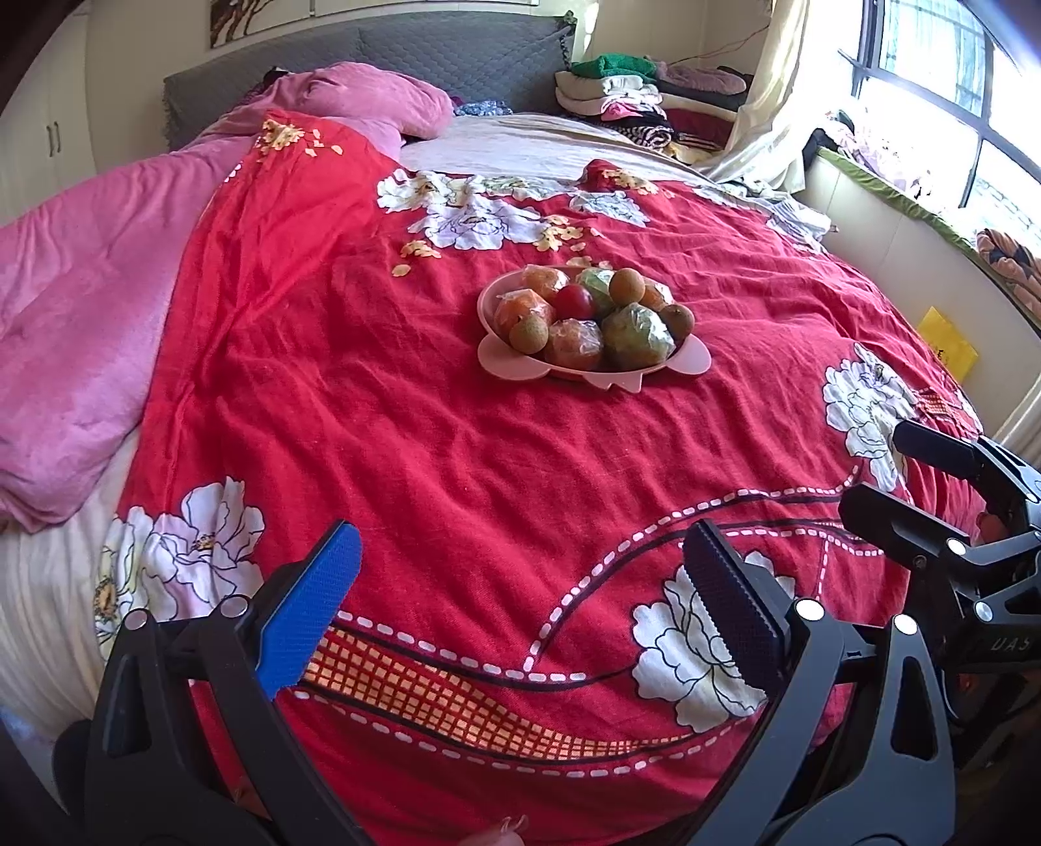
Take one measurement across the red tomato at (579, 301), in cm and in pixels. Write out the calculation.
Real size ≈ 2.7 cm
Edge pixels: (554, 301), (594, 301)
Size in the image = 594 − 554 = 40 px
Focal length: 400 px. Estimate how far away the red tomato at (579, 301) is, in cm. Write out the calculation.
Distance = focal length × real size ÷ size in the image = 400 × 2.7 ÷ 40 = 27.0 cm
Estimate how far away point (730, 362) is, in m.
0.256
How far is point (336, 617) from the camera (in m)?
0.139
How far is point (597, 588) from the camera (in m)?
0.165
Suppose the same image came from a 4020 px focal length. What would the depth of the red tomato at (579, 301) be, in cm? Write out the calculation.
Distance = focal length × real size ÷ size in the image = 4020 × 2.7 ÷ 40 = 271.4 cm
